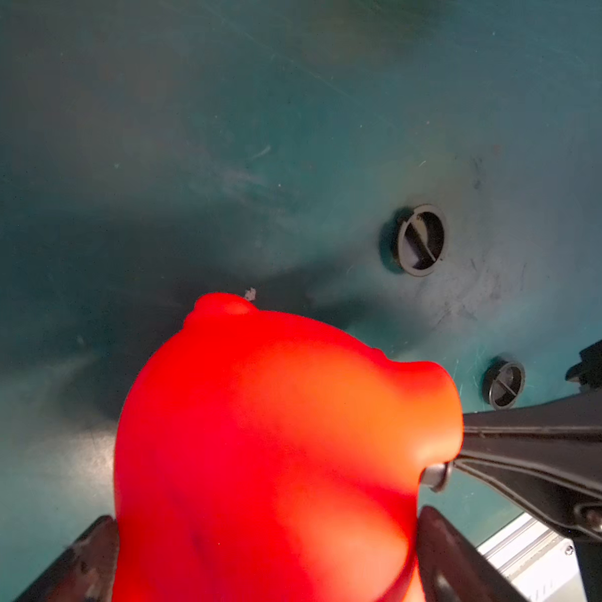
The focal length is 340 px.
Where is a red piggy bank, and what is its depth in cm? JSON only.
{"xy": [280, 433], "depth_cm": 8.4}
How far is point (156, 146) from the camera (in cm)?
13.1
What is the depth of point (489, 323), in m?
0.224
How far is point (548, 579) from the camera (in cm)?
33.6
